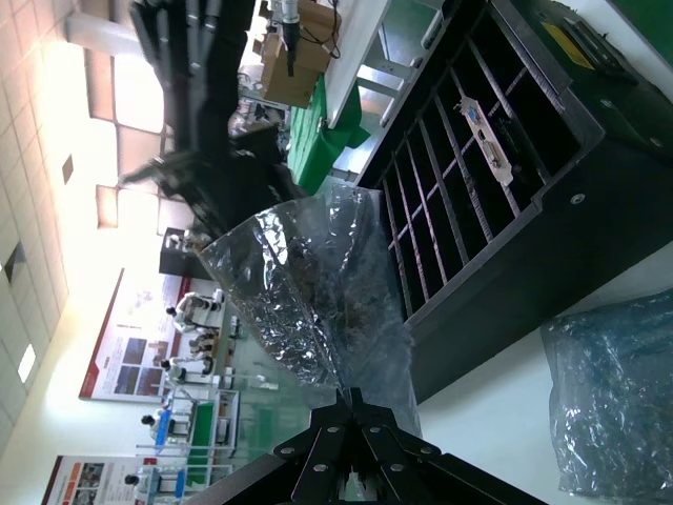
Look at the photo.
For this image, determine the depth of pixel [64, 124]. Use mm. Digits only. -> 5902
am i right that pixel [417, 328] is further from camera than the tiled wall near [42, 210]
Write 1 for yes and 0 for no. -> 0
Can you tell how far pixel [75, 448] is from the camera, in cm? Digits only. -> 630.4
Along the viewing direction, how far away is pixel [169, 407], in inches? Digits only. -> 251.1
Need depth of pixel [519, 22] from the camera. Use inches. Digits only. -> 15.0
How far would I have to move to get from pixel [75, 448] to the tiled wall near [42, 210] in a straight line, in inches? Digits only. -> 144.1
